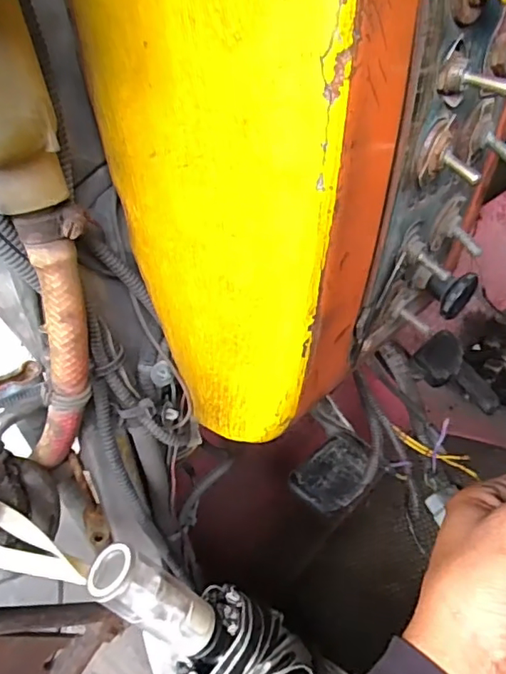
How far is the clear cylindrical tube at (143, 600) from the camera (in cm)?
30.0
